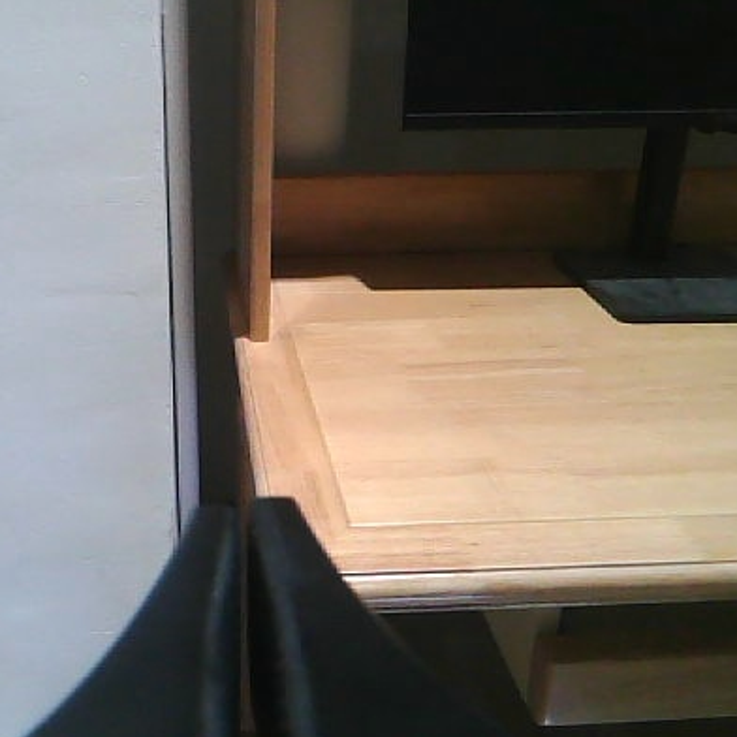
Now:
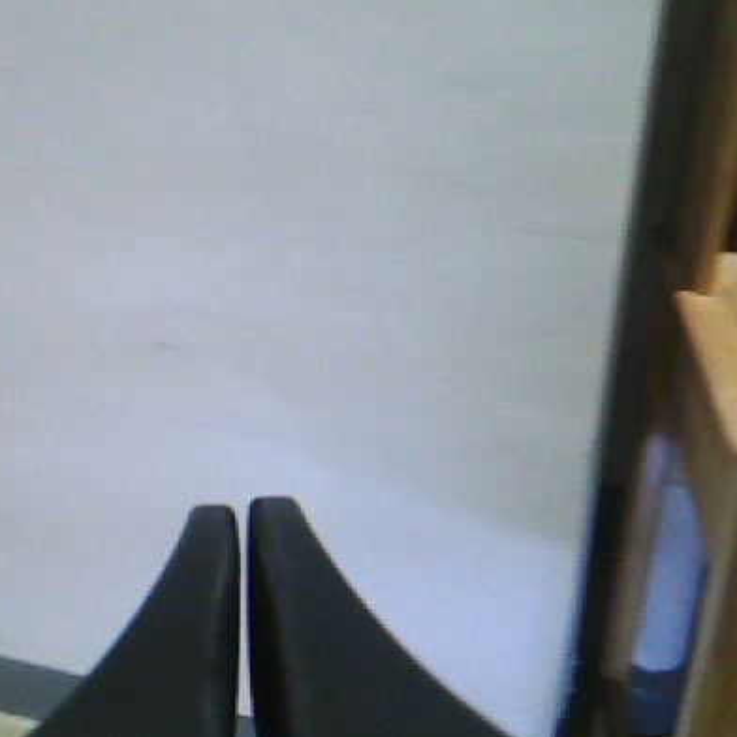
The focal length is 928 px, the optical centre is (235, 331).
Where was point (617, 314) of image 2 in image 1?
[176, 374]
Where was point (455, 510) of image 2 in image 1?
[40, 617]
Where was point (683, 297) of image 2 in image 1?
[240, 347]
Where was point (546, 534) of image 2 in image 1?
hidden
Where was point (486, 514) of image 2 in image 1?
[75, 615]
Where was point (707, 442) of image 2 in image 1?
hidden
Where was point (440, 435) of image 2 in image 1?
[6, 535]
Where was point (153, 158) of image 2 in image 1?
out of view
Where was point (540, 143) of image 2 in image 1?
[56, 186]
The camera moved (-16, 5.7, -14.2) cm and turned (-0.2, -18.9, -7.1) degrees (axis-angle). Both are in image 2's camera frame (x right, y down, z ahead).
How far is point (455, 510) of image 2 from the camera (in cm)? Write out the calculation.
In image 1: (40, 617)
Lens distortion: small
With the camera's turn undone = (40, 617) rotated by (0.2, 18.9, 7.1) degrees = (316, 601)
Shift in x = 316 - 455 = -139 px
Pixels from centre = 316 - 235 = 81 px
Depth = (focal length * move right - pixels from centre * move ahead) / shift = (928 * (-16) - 81 * (-14.2)) / (-139) = (-14848 - (-1150.2)) / (-139) = -13697.8 / (-139) = 98.5 cm
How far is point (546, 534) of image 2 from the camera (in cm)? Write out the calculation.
In image 1: hidden, so can't triangulate
Depth by eye ~ 97.8 cm
